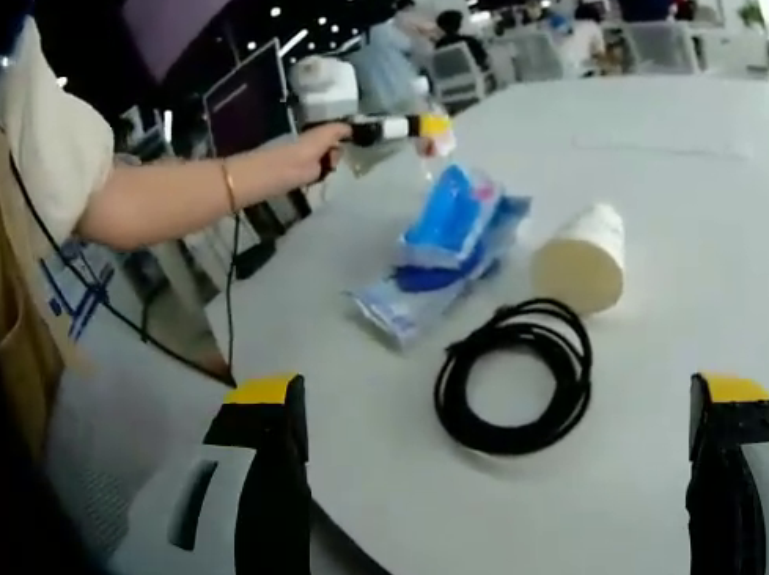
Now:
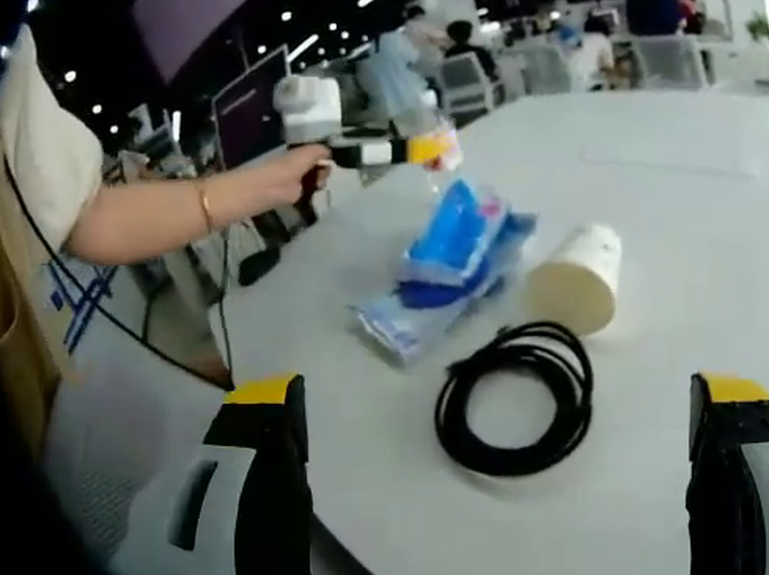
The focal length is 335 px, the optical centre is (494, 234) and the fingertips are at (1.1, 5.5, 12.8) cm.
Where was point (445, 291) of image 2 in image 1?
[441, 274]
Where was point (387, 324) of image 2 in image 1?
[385, 308]
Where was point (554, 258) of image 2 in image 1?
[561, 236]
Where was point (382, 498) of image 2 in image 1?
[383, 482]
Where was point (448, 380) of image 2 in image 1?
[447, 361]
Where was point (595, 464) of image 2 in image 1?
[595, 443]
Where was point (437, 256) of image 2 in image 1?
[433, 240]
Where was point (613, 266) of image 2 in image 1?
[618, 245]
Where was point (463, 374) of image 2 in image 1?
[461, 355]
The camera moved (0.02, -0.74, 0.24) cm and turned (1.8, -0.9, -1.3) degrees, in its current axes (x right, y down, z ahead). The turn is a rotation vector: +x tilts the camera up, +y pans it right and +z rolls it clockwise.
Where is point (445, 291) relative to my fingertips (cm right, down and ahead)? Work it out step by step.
Same point in image 1: (441, 274)
Lens distortion: small
With the camera's turn undone = (441, 274) rotated by (-1.8, 0.9, 1.3) degrees = (445, 283)
Shift in y = 283 - 291 = -8 px, too small to triangulate
Depth ~ 32.0 cm
Right of the camera ~ -4.7 cm
Down from the camera ~ 5.6 cm
From the fingertips = (right, down, depth) - fingertips = (-4.7, 5.6, 32.0) - (1.1, 5.5, 12.8) = (-5.8, 0.1, 19.2) cm
Between the fingers? no
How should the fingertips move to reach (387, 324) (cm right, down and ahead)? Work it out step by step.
Same point in image 1: (385, 308)
Lens distortion: small
With the camera's turn undone = (385, 308) rotated by (-1.8, 0.9, 1.3) degrees = (388, 316)
Shift in y = 316 - 324 = -8 px, too small to triangulate
Depth ~ 29.3 cm
Right of the camera ~ -9.9 cm
Down from the camera ~ 8.4 cm
From the fingertips = (right, down, depth) - fingertips = (-9.9, 8.4, 29.3) - (1.1, 5.5, 12.8) = (-11.0, 2.9, 16.5) cm
Between the fingers? no
